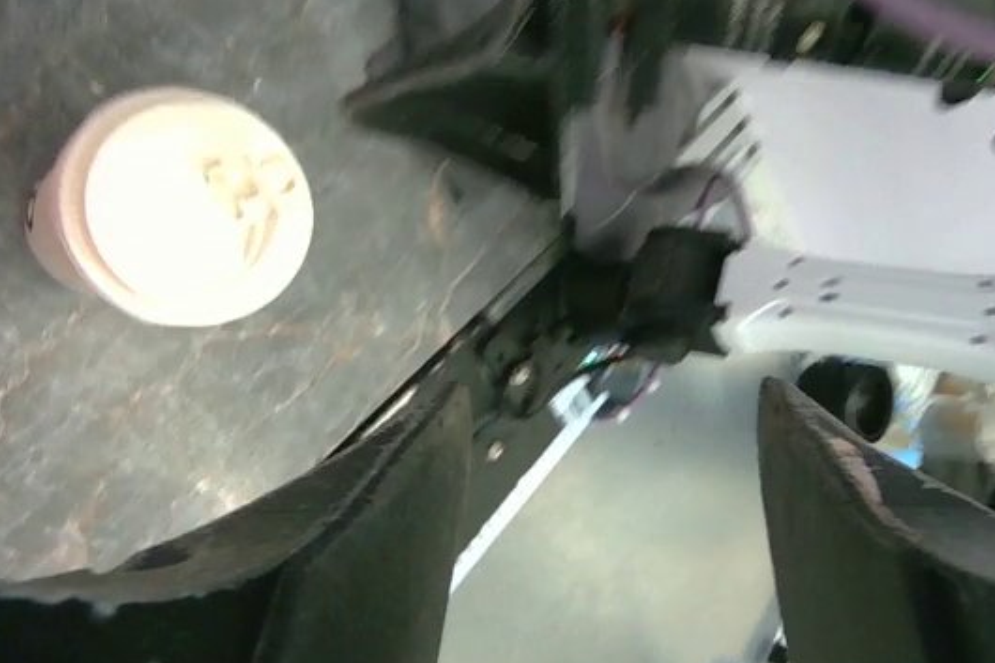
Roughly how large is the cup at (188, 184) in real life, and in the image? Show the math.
Actual span ≈ 8.9 cm
Opposite edges: (127, 315), (229, 99)
Span in pixels = √((229 − 127)² + (315 − 99)²) = 239 px
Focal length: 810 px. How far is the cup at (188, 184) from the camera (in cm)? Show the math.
Depth = focal length × actual span / span in pixels = 810 × 8.9 / 239 = 30.2 cm
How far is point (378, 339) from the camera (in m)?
0.498
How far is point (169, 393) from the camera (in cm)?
40.5
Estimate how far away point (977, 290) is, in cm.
46.0
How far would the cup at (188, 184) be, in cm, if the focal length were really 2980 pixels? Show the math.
Depth = focal length × actual span / span in pixels = 2980 × 8.9 / 239 = 111.0 cm
